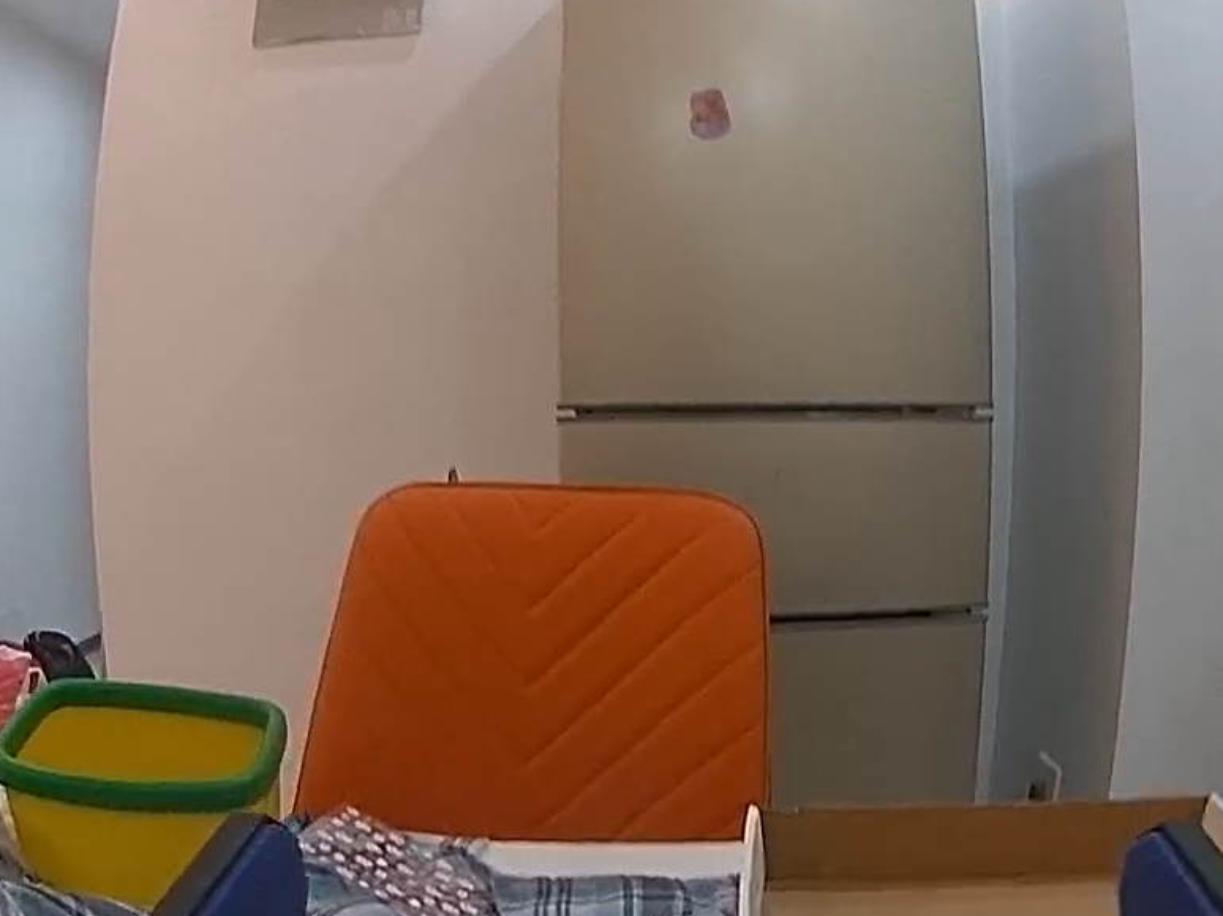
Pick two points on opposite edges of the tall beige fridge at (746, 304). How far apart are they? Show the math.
Real size: about 50.9 cm
Edges: (561, 304), (988, 304)
Apparent size = 988 - 561 = 427 px
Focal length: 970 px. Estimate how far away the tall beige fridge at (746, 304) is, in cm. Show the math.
Distance = focal length * real size / apparent size = 970 * 50.9 / 427 = 115.6 cm
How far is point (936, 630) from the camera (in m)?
1.168
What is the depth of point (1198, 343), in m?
1.227
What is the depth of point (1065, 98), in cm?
138.1
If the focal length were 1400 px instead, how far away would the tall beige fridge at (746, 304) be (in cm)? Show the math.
Distance = focal length * real size / apparent size = 1400 * 50.9 / 427 = 166.9 cm
